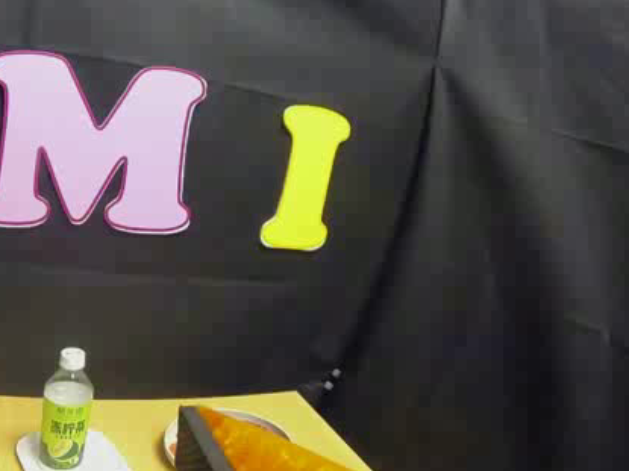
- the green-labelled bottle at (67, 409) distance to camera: 51 cm.
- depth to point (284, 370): 103 cm.
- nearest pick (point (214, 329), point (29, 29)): Point (29, 29).
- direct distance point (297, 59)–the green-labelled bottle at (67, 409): 75 cm.
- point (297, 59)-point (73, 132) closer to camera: Point (73, 132).
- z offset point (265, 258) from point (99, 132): 23 cm.
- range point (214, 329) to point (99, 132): 46 cm.
